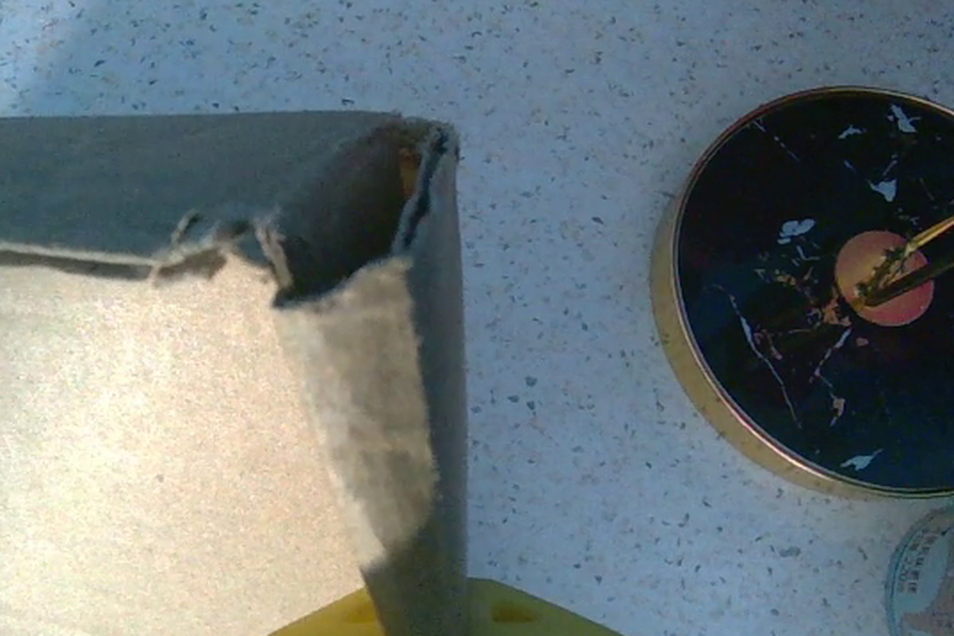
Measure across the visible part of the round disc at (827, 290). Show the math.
Physical size ≈ 15.1 cm
Endpoints: (827, 89), (827, 490)
Size in the image = 490 - 89 = 401 px
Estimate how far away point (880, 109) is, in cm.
26.2
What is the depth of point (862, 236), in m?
0.250
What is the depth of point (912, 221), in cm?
25.2
